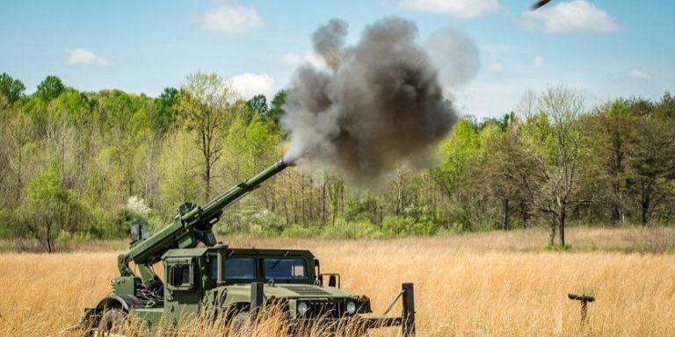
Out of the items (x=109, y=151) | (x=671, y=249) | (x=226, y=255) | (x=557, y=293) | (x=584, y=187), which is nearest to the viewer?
(x=226, y=255)

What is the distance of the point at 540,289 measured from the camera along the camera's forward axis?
18625 mm

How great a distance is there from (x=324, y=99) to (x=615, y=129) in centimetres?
3674

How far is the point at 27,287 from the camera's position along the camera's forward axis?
674 inches

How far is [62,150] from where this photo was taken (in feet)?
209

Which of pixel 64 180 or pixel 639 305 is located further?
pixel 64 180

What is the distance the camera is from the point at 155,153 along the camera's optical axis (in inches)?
2758

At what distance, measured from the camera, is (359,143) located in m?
12.3

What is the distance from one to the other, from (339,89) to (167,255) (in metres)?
3.53

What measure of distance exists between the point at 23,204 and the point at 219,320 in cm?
3313

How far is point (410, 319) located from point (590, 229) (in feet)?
120

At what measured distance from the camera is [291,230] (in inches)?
1793

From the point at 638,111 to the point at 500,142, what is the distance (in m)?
16.2

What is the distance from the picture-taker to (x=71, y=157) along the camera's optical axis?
203ft

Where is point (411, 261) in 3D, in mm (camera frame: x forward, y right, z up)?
(23641, 2187, -2731)

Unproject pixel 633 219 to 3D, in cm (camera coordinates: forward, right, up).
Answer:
(4809, 1772, -308)

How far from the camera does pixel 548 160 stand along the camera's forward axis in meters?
45.1

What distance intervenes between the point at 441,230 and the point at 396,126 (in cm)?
3822

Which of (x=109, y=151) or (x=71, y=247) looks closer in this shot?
(x=71, y=247)

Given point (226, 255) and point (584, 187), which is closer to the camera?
point (226, 255)

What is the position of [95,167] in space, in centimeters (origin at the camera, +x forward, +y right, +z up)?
(6506, -1963, 11)

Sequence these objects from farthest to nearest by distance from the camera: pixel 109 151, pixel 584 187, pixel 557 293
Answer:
pixel 109 151 → pixel 584 187 → pixel 557 293

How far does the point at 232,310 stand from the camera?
10.0m
